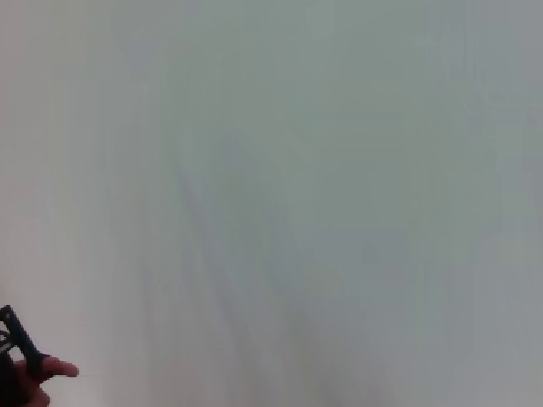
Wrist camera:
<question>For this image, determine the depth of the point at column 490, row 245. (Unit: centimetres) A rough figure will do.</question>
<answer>64 centimetres</answer>
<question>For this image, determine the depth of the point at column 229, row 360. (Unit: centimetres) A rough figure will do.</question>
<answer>113 centimetres</answer>
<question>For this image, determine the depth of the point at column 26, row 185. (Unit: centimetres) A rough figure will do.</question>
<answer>195 centimetres</answer>
